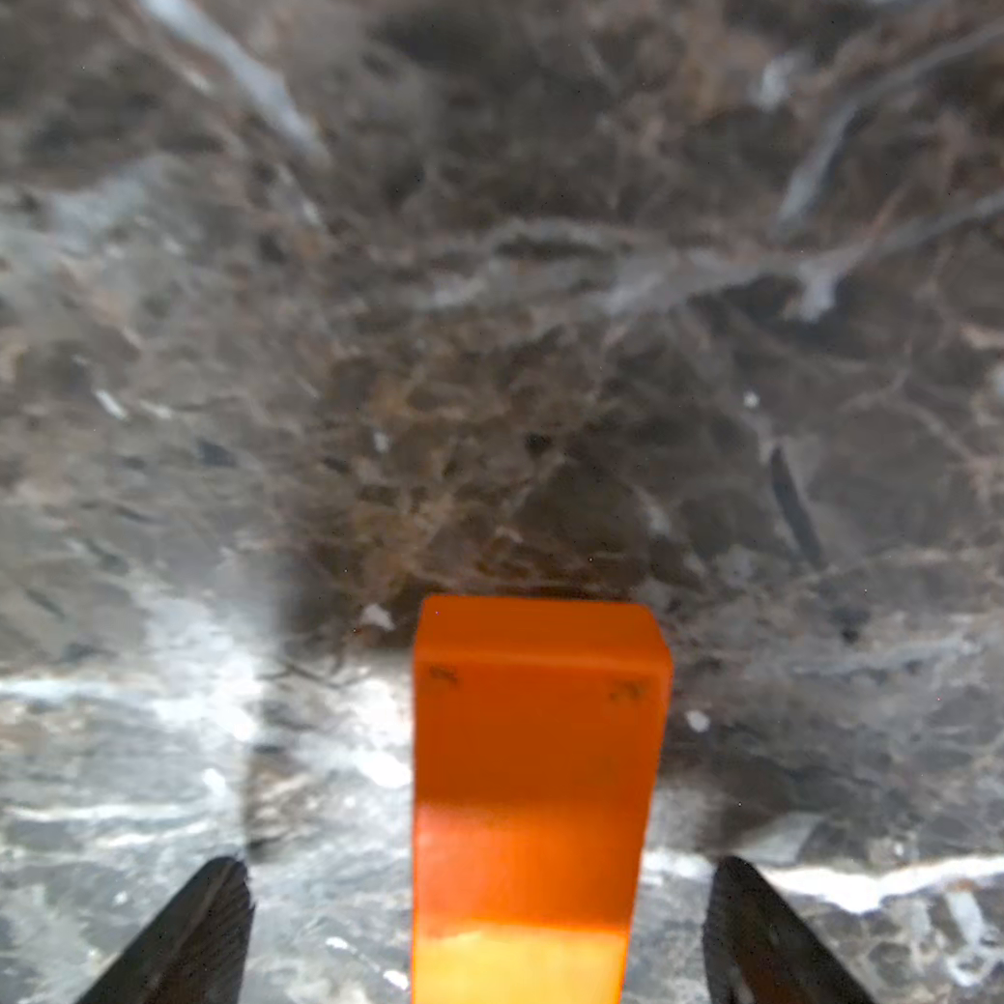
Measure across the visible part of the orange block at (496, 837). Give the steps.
Actual size ≈ 2.9 cm
Edge pixels: (412, 837), (645, 837)
Size in pixels = 645 − 412 = 233 px
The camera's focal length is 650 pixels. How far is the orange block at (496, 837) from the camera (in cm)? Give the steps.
Depth = focal length × actual size / size in pixels = 650 × 2.9 / 233 = 8.1 cm
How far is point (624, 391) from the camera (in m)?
0.075
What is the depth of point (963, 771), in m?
0.092
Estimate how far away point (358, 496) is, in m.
0.080
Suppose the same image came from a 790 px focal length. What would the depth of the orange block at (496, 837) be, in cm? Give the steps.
Depth = focal length × actual size / size in pixels = 790 × 2.9 / 233 = 9.8 cm
